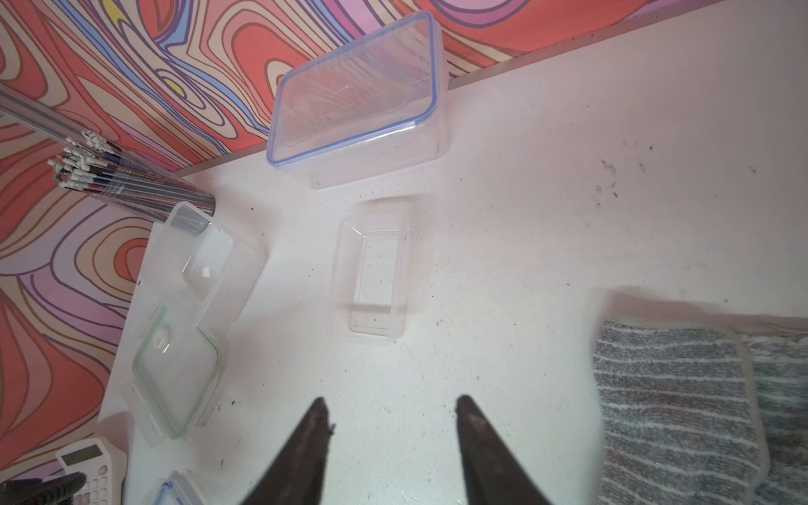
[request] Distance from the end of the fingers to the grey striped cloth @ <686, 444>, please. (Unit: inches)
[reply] 9.1 in
